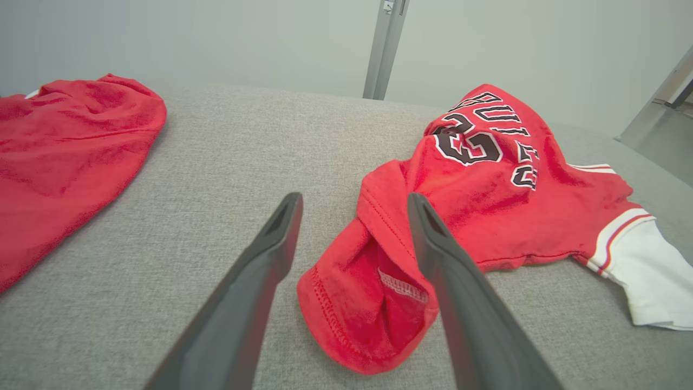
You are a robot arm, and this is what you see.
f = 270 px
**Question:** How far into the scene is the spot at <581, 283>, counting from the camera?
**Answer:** Close to 21.2 centimeters.

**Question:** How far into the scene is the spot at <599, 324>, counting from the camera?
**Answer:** Close to 19.1 centimeters.

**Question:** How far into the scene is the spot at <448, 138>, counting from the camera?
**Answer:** Close to 27.5 centimeters.

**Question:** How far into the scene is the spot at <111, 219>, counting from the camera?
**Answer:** Close to 18.6 centimeters.

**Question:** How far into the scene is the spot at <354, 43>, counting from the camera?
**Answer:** Close to 66.9 centimeters.

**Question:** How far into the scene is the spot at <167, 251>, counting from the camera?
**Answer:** Close to 17.7 centimeters.

